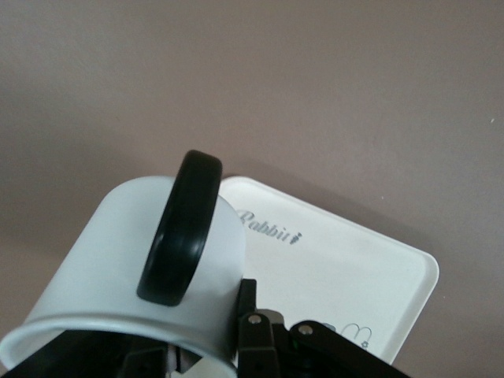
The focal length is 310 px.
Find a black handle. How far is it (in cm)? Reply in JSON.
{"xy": [177, 246], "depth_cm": 9.3}
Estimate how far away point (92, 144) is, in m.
0.300
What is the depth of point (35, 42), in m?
0.276
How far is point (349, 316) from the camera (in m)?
0.385
